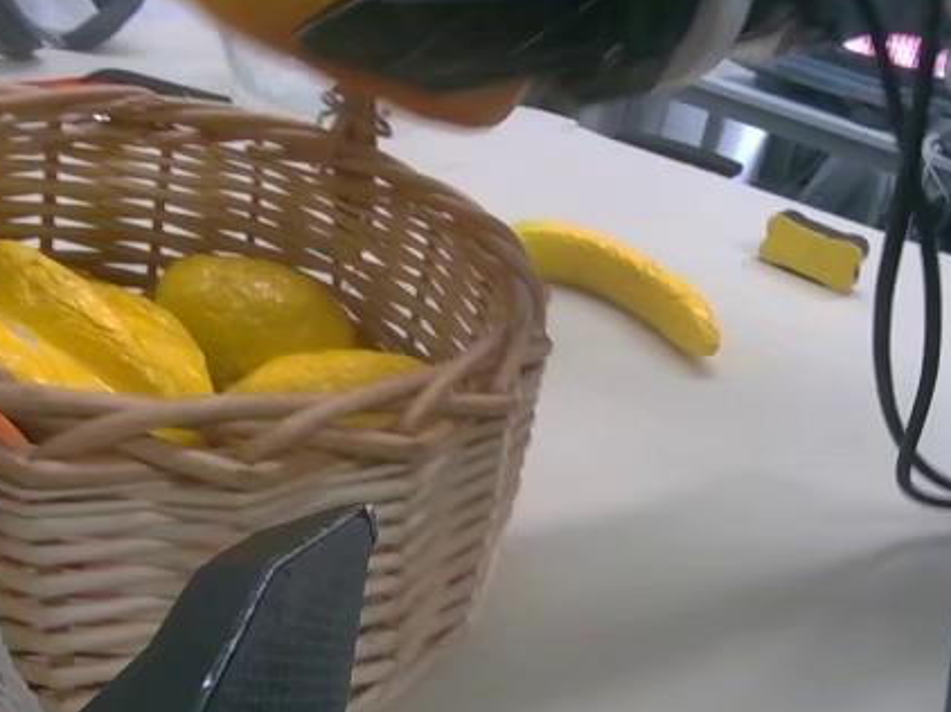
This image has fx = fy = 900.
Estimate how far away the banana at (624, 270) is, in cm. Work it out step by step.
Actual size ≈ 3.1 cm
Edge pixels: (608, 301), (635, 252)
Size in pixels = √((635 − 608)² + (301 − 252)²) = 56 px
Distance from the camera = focal length × actual size / size in pixels = 900 × 3.1 / 56 = 49.8 cm
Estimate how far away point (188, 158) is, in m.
0.295
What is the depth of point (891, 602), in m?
0.339
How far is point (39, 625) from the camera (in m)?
0.162
